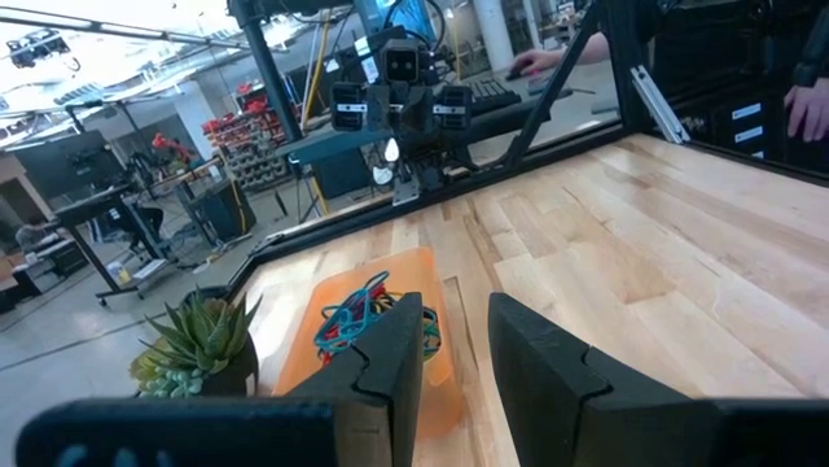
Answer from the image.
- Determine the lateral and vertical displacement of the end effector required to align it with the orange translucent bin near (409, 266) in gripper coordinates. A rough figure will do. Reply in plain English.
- The in-plane displacement from the gripper axis to the orange translucent bin near (409, 266) amounts to 1 inch left and 4 inches down.
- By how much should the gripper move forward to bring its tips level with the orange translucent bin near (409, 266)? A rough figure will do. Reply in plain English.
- The forward distance from the fingertips along the gripper's axis to the orange translucent bin is 11 inches.
